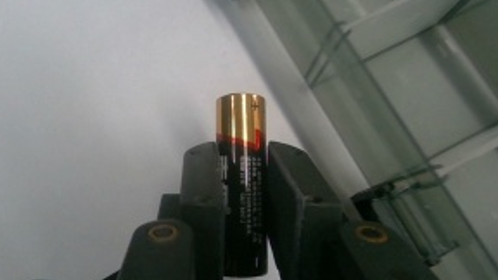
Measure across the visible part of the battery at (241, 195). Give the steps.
Physical span ≈ 4.8 cm
Edges: (240, 94), (242, 275)
Apparent span = √((242 − 240)² + (275 − 94)²) = 181 px
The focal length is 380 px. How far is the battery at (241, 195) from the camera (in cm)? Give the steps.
Distance = focal length × physical span / apparent span = 380 × 4.8 / 181 = 10.1 cm
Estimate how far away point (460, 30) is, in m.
0.15
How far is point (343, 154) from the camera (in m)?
0.14
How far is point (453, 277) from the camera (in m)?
0.11
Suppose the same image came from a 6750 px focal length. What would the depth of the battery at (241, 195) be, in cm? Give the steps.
Distance = focal length × physical span / apparent span = 6750 × 4.8 / 181 = 179.0 cm
